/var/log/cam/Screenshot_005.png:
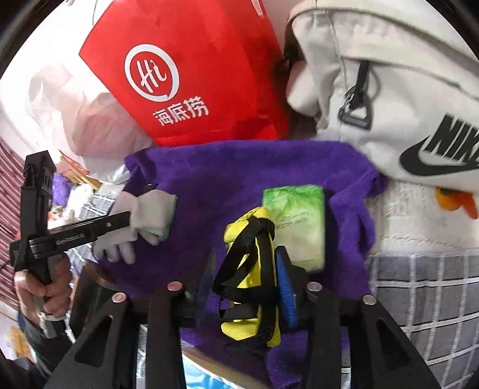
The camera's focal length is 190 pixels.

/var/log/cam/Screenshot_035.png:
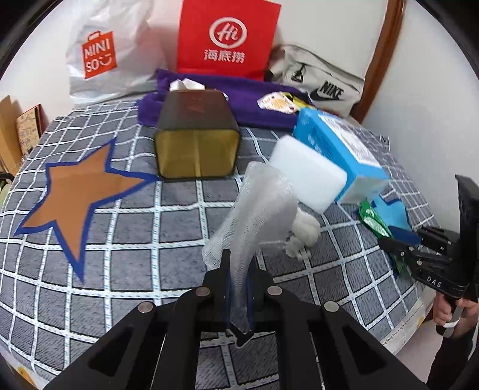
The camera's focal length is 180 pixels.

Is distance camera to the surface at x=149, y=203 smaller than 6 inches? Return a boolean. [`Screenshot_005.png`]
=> false
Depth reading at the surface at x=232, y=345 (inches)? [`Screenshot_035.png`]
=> 4.1 inches
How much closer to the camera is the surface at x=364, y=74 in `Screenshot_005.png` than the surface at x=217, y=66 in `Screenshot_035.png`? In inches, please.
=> 9.5 inches
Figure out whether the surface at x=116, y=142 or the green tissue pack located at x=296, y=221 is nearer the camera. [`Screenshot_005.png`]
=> the green tissue pack located at x=296, y=221
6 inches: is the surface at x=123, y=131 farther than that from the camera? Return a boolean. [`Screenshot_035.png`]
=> true
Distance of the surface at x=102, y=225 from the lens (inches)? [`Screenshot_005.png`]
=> 6.7 inches
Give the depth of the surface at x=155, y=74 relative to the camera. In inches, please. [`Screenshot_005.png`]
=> 6.6 inches
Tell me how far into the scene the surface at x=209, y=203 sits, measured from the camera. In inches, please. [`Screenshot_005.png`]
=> 9.0 inches
